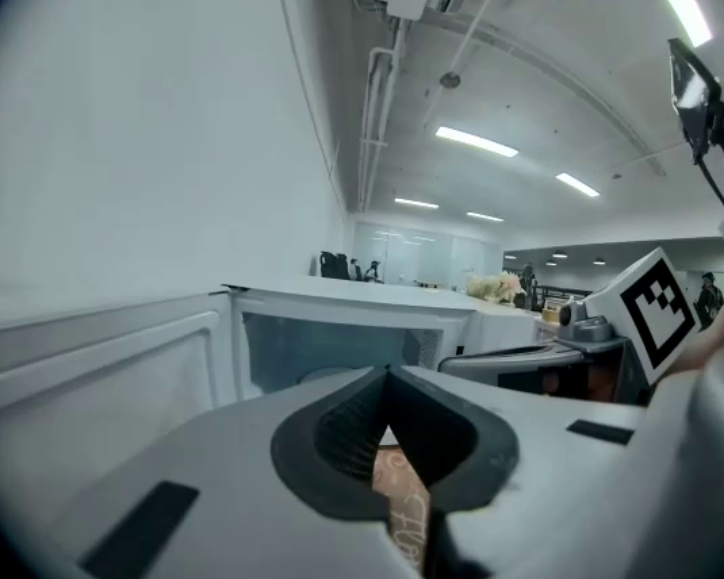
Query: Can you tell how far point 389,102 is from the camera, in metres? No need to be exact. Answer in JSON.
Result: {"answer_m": 1.60}
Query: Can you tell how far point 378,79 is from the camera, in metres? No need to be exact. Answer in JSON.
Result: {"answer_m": 1.26}
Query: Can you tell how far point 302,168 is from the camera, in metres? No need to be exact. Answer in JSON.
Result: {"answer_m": 1.33}
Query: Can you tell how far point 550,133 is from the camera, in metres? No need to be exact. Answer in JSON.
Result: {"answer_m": 1.90}
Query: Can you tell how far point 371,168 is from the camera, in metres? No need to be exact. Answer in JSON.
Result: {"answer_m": 3.16}
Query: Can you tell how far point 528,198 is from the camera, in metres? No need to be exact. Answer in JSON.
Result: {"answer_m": 3.72}
